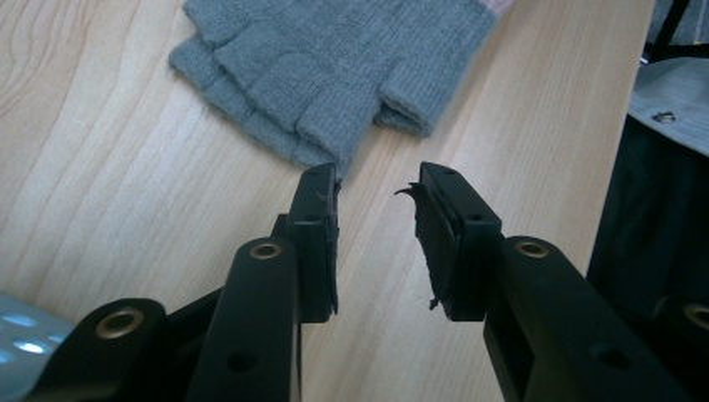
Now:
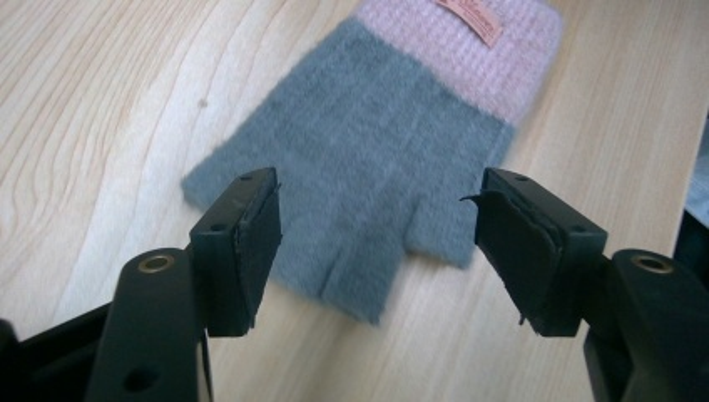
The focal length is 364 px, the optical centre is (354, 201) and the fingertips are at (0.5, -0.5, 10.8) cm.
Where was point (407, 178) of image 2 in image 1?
[390, 39]
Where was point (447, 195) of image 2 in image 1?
[424, 62]
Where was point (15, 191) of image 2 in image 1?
out of view
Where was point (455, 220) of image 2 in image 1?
[428, 84]
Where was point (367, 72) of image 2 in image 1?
out of view
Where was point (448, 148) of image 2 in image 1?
[432, 22]
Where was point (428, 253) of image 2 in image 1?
[399, 103]
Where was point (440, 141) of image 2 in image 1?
[426, 15]
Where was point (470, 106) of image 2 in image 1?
out of view
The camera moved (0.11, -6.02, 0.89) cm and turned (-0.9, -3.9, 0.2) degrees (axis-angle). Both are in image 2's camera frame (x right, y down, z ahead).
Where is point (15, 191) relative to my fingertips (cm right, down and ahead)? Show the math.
Match in image 1: out of view, so can't triangulate
Depth ≈ 15.0 cm
Right of the camera = (x - centre x) * depth / focal length = (15 - 354) * 15.0 / 364 = -14.0 cm
Down from the camera = (y - centre y) * depth / focal length = (191 - 201) * 15.0 / 364 = -0.4 cm
From the fingertips = (right, down, depth) - fingertips = (-14.0, -0.4, 15.0) - (0.5, -0.5, 10.8) = (-14.5, 0.1, 4.2) cm
If I closed now, would that point be between the fingertips? no
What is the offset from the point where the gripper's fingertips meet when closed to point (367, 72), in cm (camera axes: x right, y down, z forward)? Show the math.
Match in image 1: out of view, so can't triangulate
Depth ≈ 17.2 cm
Right of the camera = (x - centre x) * depth / focal length = (367 - 354) * 17.2 / 364 = 0.6 cm
Down from the camera = (y - centre y) * depth / focal length = (72 - 201) * 17.2 / 364 = -6.1 cm
From the fingertips = (right, down, depth) - fingertips = (0.6, -6.1, 17.2) - (0.5, -0.5, 10.8) = (0.1, -5.6, 6.4) cm
If I closed now, would that point be between the fingertips? no
